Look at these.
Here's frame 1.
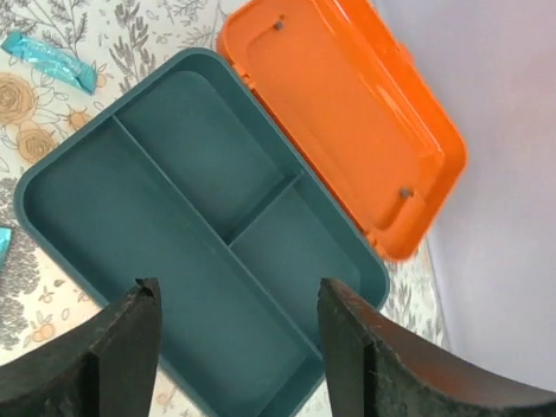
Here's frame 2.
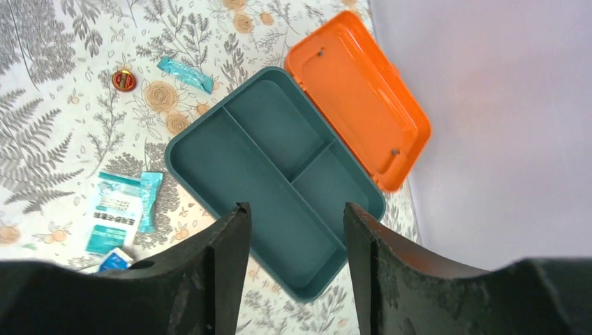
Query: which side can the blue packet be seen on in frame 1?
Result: left
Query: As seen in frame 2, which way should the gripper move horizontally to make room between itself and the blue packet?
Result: right
